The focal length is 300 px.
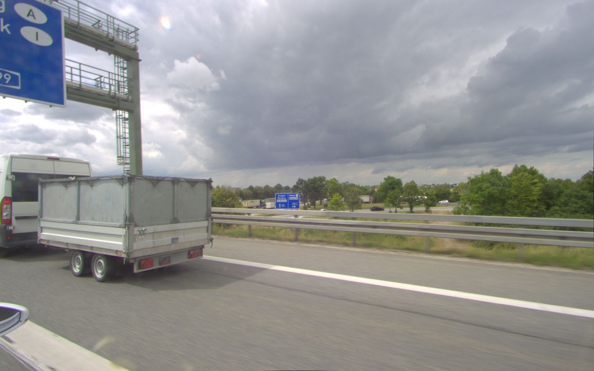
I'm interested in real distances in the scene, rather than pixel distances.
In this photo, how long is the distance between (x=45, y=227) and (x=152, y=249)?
11.6 feet

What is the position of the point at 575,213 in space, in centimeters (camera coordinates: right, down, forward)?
(4119, 315, 4497)

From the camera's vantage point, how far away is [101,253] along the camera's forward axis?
5.08 meters

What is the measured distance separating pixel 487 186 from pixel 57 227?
2036 inches

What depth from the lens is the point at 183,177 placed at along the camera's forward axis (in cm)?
498

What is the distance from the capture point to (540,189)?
43.9m

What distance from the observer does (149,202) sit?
4.44 metres

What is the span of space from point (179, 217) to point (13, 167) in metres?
4.86

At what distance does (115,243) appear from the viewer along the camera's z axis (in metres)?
4.90

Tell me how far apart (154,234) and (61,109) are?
13.1m

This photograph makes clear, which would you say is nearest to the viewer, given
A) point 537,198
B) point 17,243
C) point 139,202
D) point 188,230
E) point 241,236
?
point 139,202

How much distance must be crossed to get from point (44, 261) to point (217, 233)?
440 centimetres

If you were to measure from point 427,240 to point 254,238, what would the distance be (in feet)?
18.5

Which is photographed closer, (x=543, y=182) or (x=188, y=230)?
(x=188, y=230)

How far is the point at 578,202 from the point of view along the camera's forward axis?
151 feet

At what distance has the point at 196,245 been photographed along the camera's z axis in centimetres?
521

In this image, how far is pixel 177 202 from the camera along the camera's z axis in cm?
487

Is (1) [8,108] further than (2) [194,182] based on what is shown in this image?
Yes

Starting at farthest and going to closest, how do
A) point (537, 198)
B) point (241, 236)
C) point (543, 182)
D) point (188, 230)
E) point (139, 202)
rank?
1. point (543, 182)
2. point (537, 198)
3. point (241, 236)
4. point (188, 230)
5. point (139, 202)

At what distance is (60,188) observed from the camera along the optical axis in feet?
19.0

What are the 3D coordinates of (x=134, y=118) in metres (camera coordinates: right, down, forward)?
(-9.18, -3.93, 17.13)

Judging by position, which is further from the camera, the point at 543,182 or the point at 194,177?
the point at 543,182

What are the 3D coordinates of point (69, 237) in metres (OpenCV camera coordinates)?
(-4.19, 0.83, 5.59)
